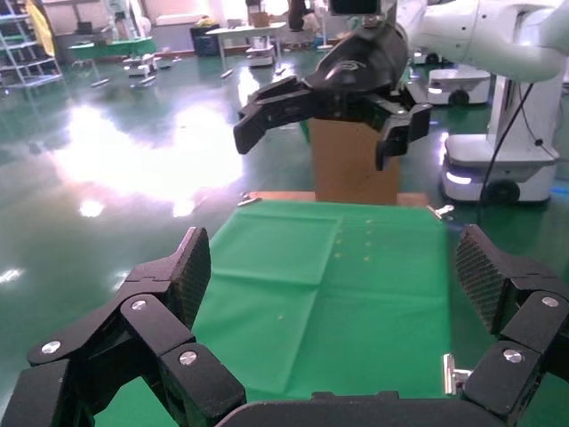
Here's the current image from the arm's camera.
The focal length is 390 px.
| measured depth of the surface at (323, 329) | 73 centimetres |
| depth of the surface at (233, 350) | 70 centimetres |
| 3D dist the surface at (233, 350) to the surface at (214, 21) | 576 centimetres |
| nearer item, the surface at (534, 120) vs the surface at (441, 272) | the surface at (441, 272) |
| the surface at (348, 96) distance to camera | 31 centimetres |
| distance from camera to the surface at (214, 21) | 556 centimetres |
